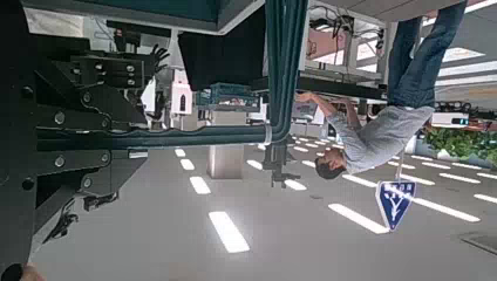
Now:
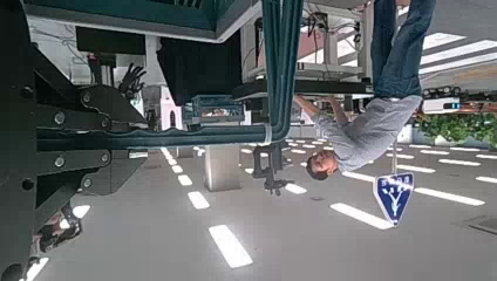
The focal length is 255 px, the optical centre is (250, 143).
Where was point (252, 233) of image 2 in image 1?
[250, 223]
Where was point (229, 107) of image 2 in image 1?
[246, 97]
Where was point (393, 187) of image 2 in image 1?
[395, 193]
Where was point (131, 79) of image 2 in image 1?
[155, 60]
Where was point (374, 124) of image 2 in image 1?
[386, 130]
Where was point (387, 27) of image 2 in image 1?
[408, 38]
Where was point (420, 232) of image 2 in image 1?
[413, 240]
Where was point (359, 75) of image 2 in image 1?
[376, 81]
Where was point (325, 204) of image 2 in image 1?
[323, 203]
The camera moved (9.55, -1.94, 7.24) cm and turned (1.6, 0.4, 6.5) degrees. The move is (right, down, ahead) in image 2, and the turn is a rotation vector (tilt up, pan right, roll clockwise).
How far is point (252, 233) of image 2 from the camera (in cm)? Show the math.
Match in image 1: (250, 223)
Lens distortion: small
Without the rotation = (250, 223) rotated by (-1.6, -0.4, -6.5) degrees = (258, 230)
Parallax in x = 258 - 252 = 6 px, too small to triangulate
Depth by eye ≈ 383.2 cm
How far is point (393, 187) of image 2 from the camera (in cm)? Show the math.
Match in image 1: (395, 193)
Lens distortion: small
Without the rotation = (395, 193) rotated by (-1.6, -0.4, -6.5) degrees = (398, 184)
Parallax in x = 398 - 393 = 5 px, too small to triangulate
Depth by eye ≈ 233.4 cm
